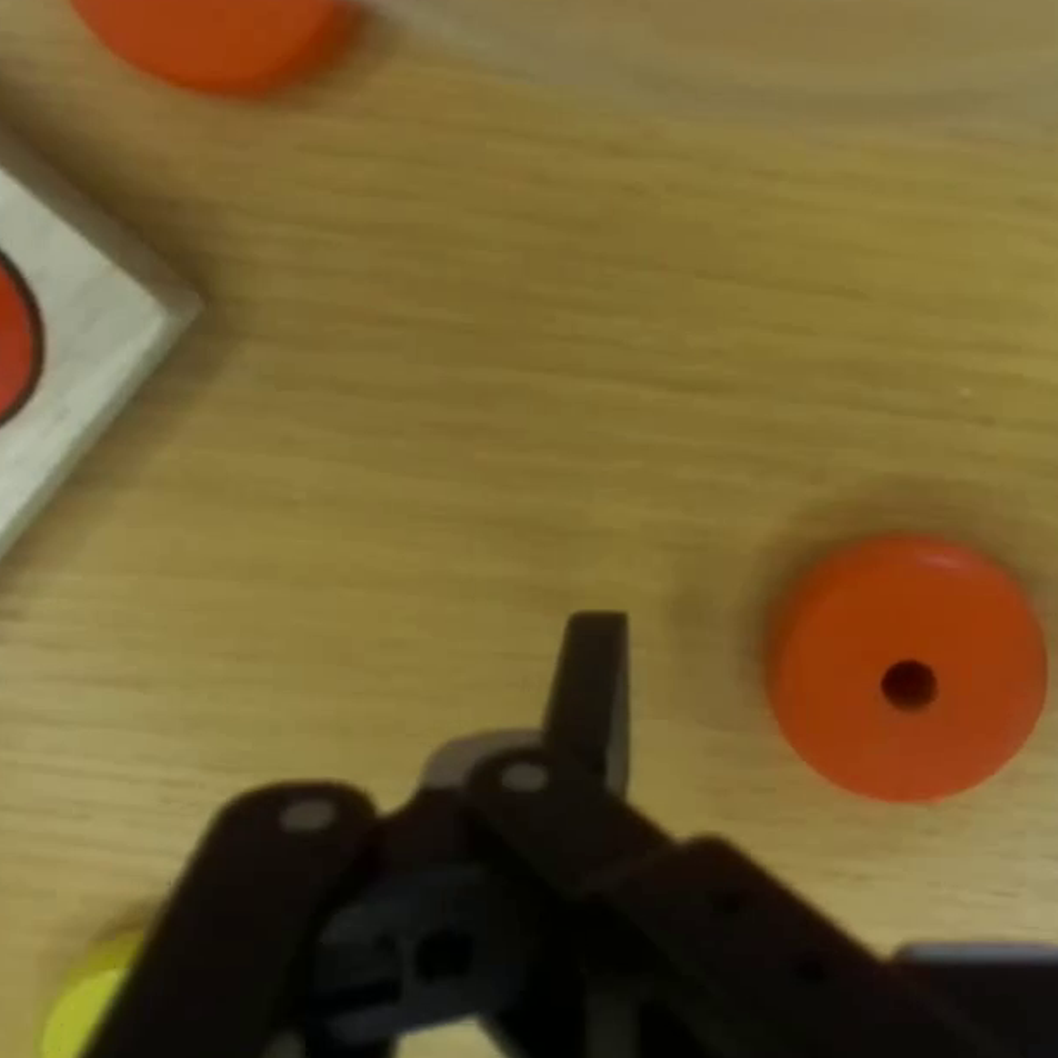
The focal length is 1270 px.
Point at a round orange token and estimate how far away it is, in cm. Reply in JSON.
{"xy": [906, 677], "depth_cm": 17.5}
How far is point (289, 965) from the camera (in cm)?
9.2
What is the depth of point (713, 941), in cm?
8.8
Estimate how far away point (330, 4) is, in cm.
14.4
